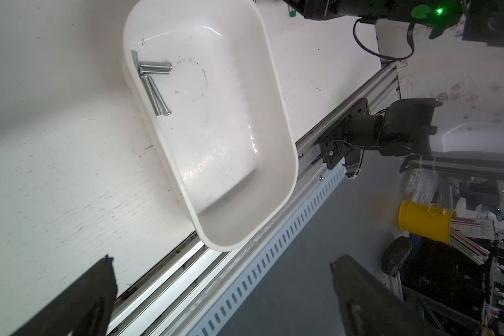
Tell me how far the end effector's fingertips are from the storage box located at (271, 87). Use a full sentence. Measured at the fingertips, my distance to the storage box located at (271, 87) is 225 millimetres.
